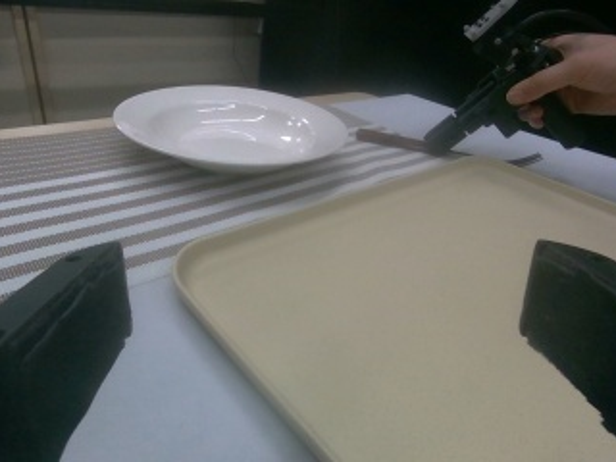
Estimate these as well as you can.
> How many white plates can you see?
Just one.
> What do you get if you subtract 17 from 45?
Subtracting 17 from 45 gives 28.
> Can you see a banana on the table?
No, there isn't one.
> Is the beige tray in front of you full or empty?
The beige tray looks empty in the part I can see.
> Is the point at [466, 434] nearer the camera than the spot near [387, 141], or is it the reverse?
the point at [466, 434]
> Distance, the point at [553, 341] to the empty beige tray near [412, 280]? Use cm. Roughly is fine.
18 centimetres
